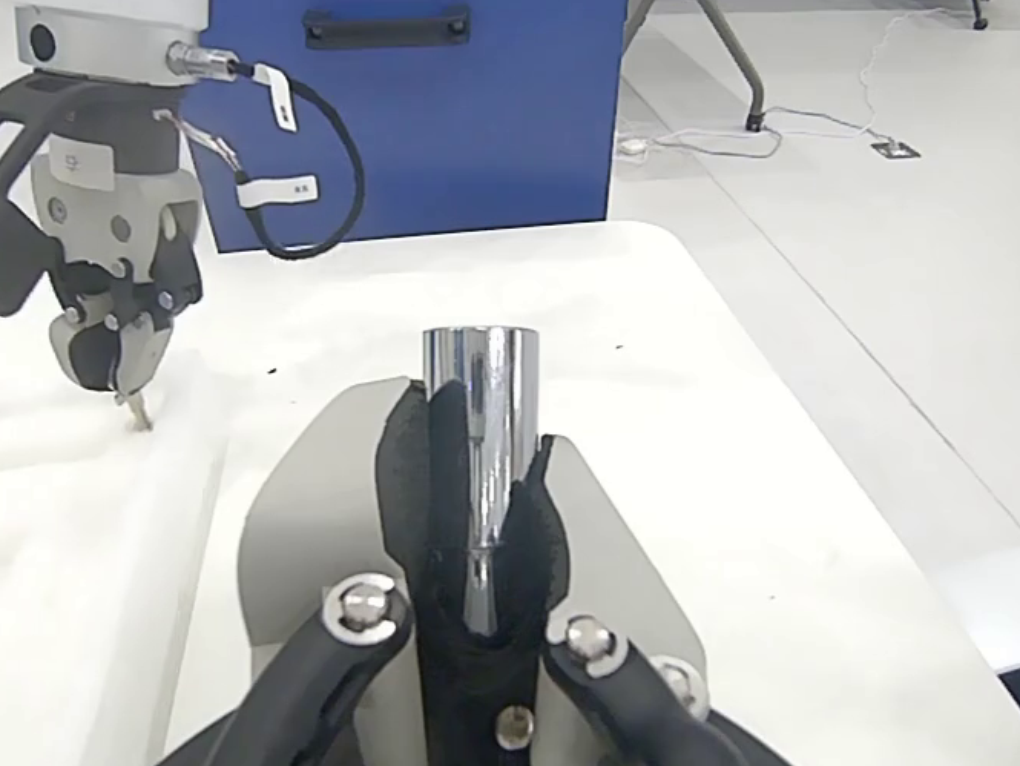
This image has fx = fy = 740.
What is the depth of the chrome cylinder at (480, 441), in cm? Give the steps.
Actual size ≈ 4.9 cm
Edges: (480, 327), (480, 636)
Apparent size = 636 - 327 = 309 px
Depth = focal length * actual size / apparent size = 740 * 4.9 / 309 = 11.7 cm
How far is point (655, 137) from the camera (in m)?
2.48
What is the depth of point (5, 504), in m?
0.40
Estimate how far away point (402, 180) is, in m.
0.70
